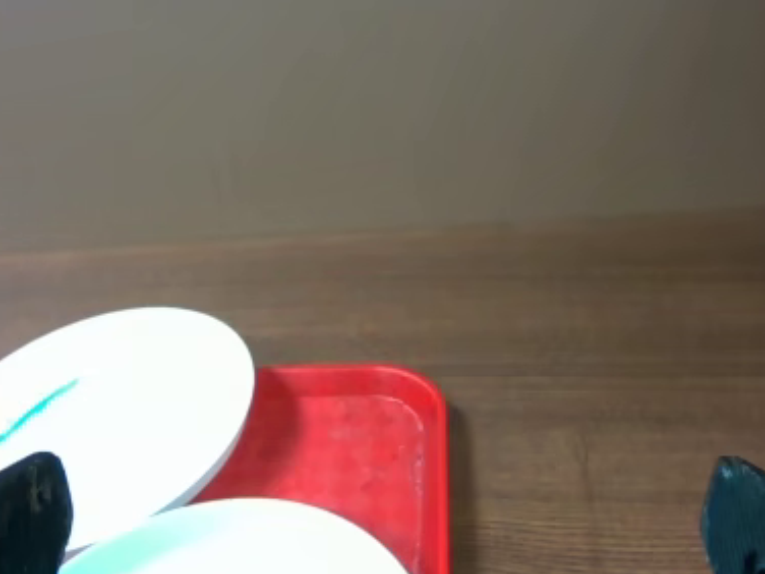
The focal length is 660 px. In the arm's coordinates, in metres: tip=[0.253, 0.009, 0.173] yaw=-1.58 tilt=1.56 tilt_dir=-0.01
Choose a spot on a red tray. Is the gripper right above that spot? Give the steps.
Red tray: pixel (355, 430)
Going straight down, the gripper lands: below the picture
Error right in the picture ~ -0.036 m
Error up in the picture ~ 0.227 m
Picture right, in the arm's axes = (cos(yaw), sin(yaw)) = (cos(-1.58), sin(-1.58)) = (-0.009, -1.000)
Picture up, in the arm's axes = (-sin(yaw), cos(yaw)) = (1.000, -0.009)
Move = error right * picture right + error up * picture up = -0.036 * (-0.009, -1.000) + 0.227 * (1.000, -0.009) = (0.227, 0.034) m
Goal = tip + move = (0.253, 0.009) + (0.227, 0.034) = (0.480, 0.043) m
Distance to move = sqrt(0.227**2 + 0.034**2) = 0.230 m
Lined up (within 0.02 m)? 0.230 >= 0.02, so no
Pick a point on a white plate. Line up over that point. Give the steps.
White plate: pixel (98, 397)
Going straight down, the gripper lands: below the picture
Error right in the picture ~ -0.199 m
Error up in the picture ~ 0.260 m
Picture right, in the arm's axes = (cos(yaw), sin(yaw)) = (cos(-1.58), sin(-1.58)) = (-0.009, -1.000)
Picture up, in the arm's axes = (-sin(yaw), cos(yaw)) = (1.000, -0.009)
Move = error right * picture right + error up * picture up = -0.199 * (-0.009, -1.000) + 0.260 * (1.000, -0.009) = (0.262, 0.197) m
Goal = tip + move = (0.253, 0.009) + (0.262, 0.197) = (0.515, 0.206) m
Distance to move = sqrt(0.262**2 + 0.197**2) = 0.328 m
Lined up before the move (within 0.02 m)? 0.328 >= 0.02, so no
